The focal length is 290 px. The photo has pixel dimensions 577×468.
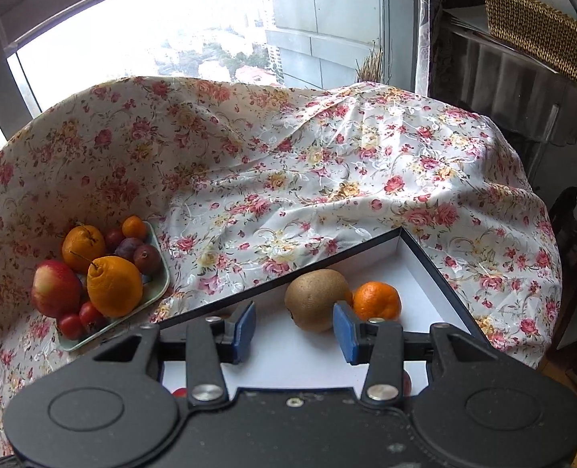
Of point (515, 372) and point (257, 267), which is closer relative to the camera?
point (515, 372)

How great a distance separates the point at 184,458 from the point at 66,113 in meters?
0.433

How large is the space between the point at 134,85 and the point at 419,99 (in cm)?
43.8

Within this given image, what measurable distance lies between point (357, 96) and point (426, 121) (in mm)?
127

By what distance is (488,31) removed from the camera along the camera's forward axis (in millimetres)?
331

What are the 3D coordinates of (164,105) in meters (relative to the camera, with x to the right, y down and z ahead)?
(-0.178, -0.183, 0.374)

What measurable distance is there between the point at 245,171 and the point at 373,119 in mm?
204

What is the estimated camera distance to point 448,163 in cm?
30.7

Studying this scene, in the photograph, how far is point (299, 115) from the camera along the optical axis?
0.480 metres

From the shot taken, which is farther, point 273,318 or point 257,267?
point 257,267

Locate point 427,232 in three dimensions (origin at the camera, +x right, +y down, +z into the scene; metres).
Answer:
(0.155, -0.002, 0.308)

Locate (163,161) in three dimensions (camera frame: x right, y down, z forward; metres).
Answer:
(-0.180, -0.103, 0.393)

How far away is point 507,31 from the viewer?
288mm

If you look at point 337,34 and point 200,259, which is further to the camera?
point 337,34

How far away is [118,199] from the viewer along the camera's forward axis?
0.372m

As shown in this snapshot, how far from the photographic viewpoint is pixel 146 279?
328 millimetres

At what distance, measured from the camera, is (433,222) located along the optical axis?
0.296m

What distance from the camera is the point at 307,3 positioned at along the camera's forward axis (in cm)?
97.9

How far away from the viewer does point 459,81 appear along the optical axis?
1.503 feet

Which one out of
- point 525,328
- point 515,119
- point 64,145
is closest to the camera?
point 525,328

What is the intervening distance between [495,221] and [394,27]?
37.21 inches

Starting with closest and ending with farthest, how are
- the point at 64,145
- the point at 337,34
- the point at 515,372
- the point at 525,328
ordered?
the point at 515,372
the point at 525,328
the point at 64,145
the point at 337,34

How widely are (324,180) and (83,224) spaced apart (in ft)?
1.142
